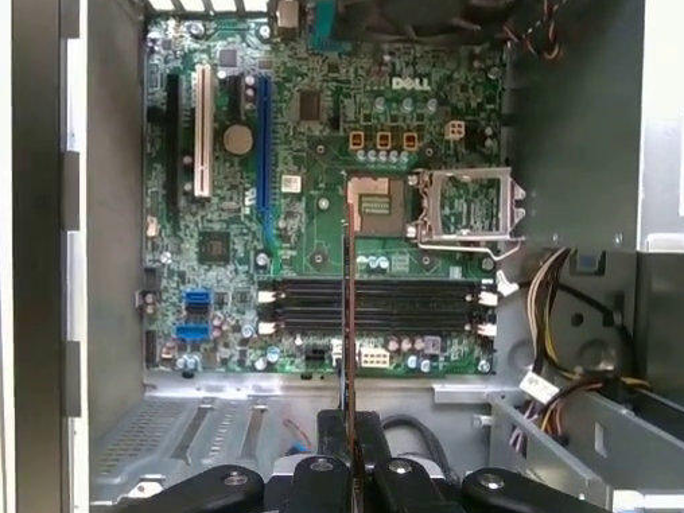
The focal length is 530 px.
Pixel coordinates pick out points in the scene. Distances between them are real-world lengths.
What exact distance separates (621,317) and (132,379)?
0.347m

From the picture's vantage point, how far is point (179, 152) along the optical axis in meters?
0.354

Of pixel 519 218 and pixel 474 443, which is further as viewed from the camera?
pixel 474 443

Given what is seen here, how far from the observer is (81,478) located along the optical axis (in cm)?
21.4

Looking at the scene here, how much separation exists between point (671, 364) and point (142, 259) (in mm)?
357

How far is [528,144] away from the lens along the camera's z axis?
1.158 ft

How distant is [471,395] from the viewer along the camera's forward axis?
0.386m

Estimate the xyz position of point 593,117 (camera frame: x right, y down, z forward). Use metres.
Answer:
(0.126, -0.070, 0.273)

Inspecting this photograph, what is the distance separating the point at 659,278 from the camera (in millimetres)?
375

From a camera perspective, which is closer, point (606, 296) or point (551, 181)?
point (551, 181)

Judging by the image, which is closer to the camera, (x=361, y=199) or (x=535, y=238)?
(x=535, y=238)

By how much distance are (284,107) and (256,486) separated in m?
0.298

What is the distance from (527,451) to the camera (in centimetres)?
32.4

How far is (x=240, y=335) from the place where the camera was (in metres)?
0.366

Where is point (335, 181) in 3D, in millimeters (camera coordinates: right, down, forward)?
(-5, -52, 368)

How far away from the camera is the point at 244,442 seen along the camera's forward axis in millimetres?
291

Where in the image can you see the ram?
(346,284)

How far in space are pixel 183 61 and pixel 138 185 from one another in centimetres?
9.0
